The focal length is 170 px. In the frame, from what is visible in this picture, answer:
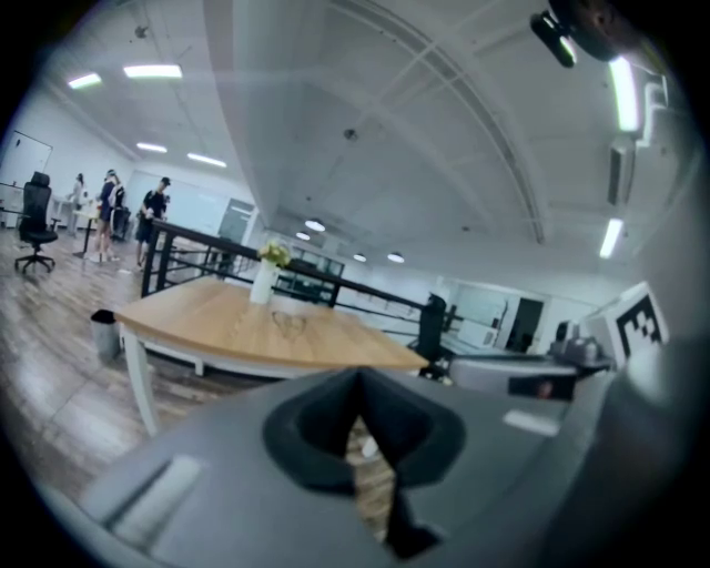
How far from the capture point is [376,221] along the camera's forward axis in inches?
204.01

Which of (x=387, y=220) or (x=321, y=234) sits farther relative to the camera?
(x=321, y=234)

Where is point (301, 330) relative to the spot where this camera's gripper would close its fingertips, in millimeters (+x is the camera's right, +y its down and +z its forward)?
(-247, 147, 575)

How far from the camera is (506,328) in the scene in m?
3.741

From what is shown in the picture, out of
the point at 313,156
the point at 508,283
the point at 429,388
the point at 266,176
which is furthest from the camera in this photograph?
the point at 508,283

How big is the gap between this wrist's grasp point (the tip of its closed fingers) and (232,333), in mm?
522

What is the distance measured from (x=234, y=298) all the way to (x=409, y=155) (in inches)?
136.50

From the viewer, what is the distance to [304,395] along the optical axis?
65 millimetres

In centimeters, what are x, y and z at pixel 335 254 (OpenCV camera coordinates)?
(-95.5, -131.1, 743.7)

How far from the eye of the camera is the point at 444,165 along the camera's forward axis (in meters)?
2.570

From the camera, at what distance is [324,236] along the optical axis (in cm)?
716.1

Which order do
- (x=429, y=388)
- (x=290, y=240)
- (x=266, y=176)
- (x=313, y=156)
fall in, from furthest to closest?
(x=290, y=240)
(x=313, y=156)
(x=266, y=176)
(x=429, y=388)

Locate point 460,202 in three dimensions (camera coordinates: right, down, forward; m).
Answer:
(2.428, -1.896, 3.310)

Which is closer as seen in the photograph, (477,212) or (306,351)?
(306,351)

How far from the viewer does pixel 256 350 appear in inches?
16.44

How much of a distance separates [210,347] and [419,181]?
4082mm

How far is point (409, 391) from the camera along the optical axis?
6.5 centimetres

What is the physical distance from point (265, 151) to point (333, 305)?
2.658 meters

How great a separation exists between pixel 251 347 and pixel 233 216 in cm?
554.7

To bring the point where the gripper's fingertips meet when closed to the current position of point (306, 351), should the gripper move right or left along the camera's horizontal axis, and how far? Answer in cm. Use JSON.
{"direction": "left", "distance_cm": 17.5}

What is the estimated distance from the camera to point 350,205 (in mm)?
4799

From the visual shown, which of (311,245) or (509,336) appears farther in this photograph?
(311,245)

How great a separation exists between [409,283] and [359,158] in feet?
16.116

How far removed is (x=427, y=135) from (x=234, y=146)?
2.848m

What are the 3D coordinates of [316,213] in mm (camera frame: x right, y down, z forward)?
(-1421, -2492, 5598)

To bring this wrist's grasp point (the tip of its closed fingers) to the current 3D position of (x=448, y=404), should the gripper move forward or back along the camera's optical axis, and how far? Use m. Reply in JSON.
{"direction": "back", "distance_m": 0.062}

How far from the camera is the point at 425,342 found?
1.433 meters
